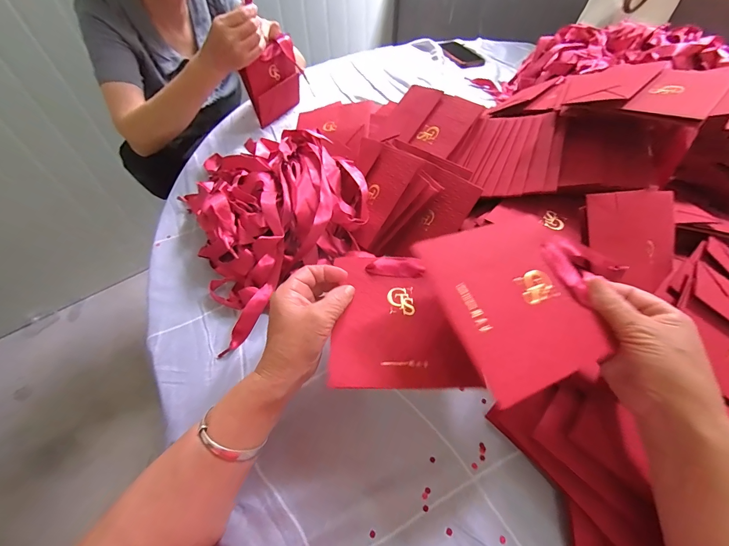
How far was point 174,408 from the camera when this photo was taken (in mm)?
342

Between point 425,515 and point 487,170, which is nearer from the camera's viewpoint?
point 425,515

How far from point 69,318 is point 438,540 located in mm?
1824

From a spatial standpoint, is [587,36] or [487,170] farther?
[587,36]

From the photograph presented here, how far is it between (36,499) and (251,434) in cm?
151.9

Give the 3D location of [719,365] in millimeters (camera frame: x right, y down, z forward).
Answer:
(360, 94, 322)

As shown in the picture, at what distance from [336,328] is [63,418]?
155.2cm

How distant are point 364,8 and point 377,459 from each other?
74.41 inches

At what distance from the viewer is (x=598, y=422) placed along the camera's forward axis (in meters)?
0.289

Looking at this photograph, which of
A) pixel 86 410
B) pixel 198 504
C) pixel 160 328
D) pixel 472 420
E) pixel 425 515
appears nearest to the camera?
pixel 198 504

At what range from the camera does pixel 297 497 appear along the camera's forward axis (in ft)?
0.972

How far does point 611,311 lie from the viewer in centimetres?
26.0

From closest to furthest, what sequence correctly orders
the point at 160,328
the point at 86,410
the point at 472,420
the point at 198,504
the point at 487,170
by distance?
the point at 198,504, the point at 472,420, the point at 160,328, the point at 487,170, the point at 86,410

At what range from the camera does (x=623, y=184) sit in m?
0.396

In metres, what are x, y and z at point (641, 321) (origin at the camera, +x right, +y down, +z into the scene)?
(0.217, 0.038, 0.249)

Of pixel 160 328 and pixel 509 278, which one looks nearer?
pixel 509 278

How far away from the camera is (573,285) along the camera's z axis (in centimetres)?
27.3

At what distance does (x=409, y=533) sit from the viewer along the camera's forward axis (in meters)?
0.282

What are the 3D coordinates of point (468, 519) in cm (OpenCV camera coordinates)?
(9.4, 22.3, 28.7)

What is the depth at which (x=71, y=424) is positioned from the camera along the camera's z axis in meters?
1.215

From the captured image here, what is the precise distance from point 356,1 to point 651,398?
186.3cm

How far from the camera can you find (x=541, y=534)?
282 millimetres

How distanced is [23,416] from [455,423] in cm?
171.4
